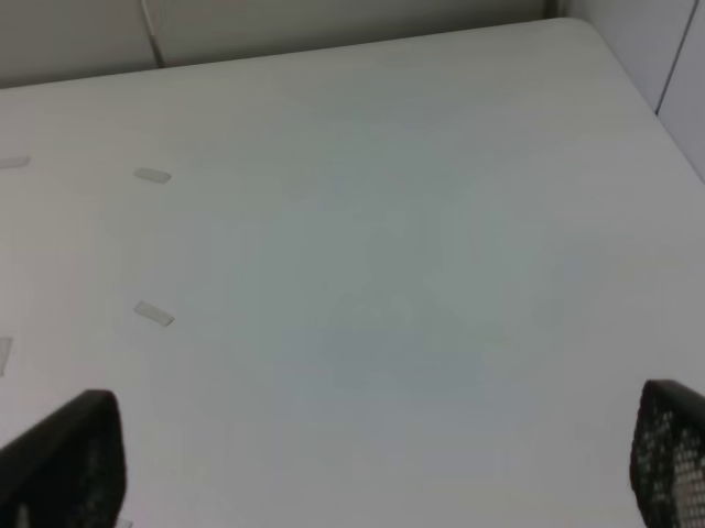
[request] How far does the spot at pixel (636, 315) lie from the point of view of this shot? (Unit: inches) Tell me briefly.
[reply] Around 17 in.
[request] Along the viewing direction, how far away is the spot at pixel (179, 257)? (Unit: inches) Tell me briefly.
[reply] It's roughly 20 in from the lens.
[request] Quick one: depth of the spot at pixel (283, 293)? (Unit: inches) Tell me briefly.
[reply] The spot at pixel (283, 293) sits about 19 in away.
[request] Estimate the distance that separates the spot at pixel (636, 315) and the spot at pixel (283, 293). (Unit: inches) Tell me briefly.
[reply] That's roughly 9 in.
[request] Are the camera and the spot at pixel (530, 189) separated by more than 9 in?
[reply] yes
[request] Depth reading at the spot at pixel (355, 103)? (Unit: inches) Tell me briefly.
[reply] Looks like 24 in.
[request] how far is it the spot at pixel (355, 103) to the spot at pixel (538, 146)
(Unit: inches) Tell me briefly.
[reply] 7 in
